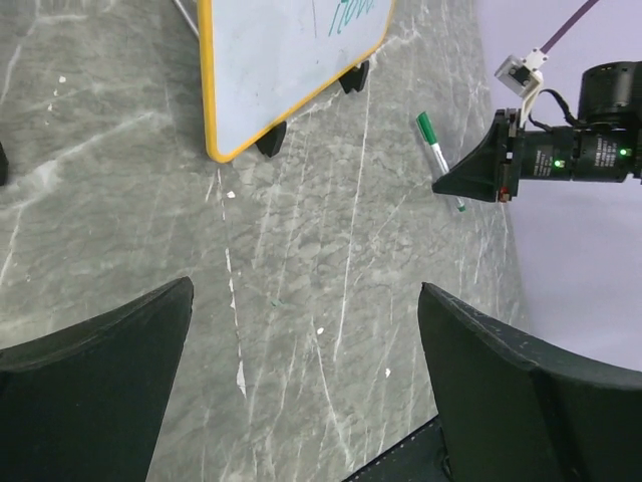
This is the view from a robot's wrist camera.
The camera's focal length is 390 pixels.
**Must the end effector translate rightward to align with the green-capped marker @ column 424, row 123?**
yes

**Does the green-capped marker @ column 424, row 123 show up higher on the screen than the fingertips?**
Yes.

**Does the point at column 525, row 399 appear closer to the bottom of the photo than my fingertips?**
Yes.

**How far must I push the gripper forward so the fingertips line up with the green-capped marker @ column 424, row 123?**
37.1 centimeters ahead.

